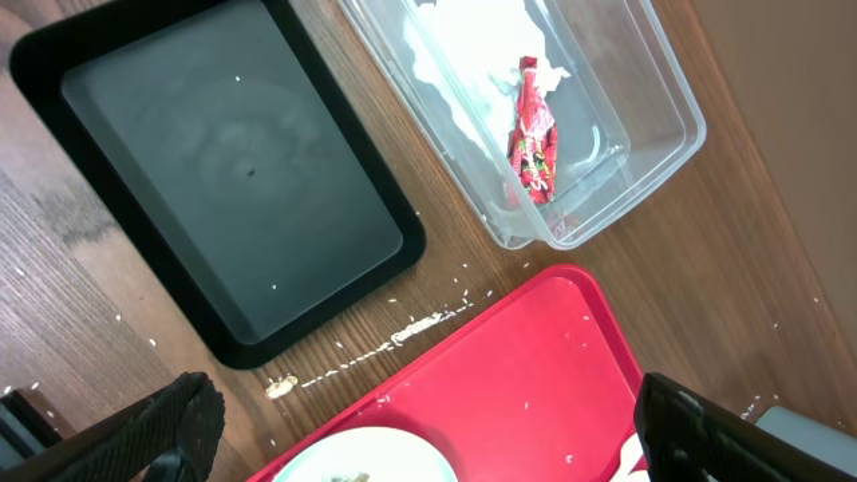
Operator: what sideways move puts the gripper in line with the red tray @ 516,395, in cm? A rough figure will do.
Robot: 9 cm right to line up with the red tray @ 516,395.
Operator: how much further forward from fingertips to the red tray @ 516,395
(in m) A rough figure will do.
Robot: It's 0.25 m.
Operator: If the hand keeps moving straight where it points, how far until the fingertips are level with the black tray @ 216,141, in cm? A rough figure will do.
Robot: About 28 cm.
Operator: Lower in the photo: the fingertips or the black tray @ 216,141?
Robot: The fingertips are lower in the photo.
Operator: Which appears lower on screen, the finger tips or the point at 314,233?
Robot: In the photo, the finger tips appear lower than the point at 314,233.
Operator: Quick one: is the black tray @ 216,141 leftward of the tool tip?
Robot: Yes
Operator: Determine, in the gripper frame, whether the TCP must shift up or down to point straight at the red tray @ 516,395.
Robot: In the gripper frame, pointing straight at the red tray @ 516,395 requires the gripper to move down.
